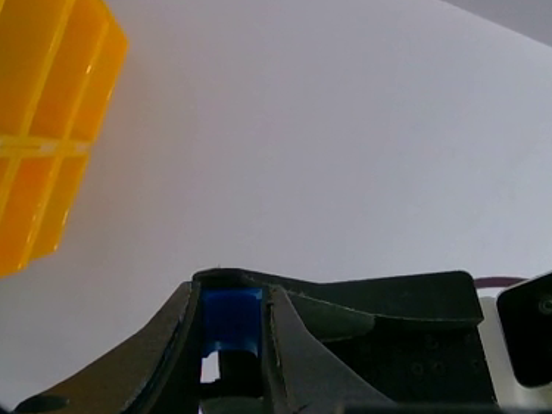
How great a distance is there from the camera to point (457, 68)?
78.6 centimetres

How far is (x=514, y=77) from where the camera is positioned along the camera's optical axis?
31.12 inches

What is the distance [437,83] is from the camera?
786 millimetres

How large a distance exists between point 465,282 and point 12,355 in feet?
2.381

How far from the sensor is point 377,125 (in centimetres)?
78.5

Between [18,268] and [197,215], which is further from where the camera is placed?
[197,215]

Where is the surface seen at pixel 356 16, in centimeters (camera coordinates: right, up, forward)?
(10.7, 25.2, 77.4)

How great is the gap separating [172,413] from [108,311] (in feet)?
2.416

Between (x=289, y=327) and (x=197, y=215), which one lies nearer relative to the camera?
(x=289, y=327)

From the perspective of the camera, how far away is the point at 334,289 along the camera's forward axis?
184 mm

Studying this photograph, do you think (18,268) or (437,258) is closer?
(18,268)

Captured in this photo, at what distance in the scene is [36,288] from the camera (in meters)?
0.770

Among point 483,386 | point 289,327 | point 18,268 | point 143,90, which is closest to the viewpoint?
point 289,327

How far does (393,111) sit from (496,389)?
59.7 cm

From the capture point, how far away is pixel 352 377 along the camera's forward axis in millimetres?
84

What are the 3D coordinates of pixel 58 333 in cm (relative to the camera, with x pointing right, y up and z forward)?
(-30.0, -17.4, 77.7)

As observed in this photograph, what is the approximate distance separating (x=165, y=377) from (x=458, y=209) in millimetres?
766

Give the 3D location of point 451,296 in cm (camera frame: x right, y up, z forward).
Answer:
(6.5, -3.3, 21.6)

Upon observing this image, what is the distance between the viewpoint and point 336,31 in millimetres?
773

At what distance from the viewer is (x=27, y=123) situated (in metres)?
0.480

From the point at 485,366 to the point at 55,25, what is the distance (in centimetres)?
41.8

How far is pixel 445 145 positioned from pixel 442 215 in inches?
3.79

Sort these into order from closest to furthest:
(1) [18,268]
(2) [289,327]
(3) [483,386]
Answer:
(2) [289,327]
(3) [483,386]
(1) [18,268]
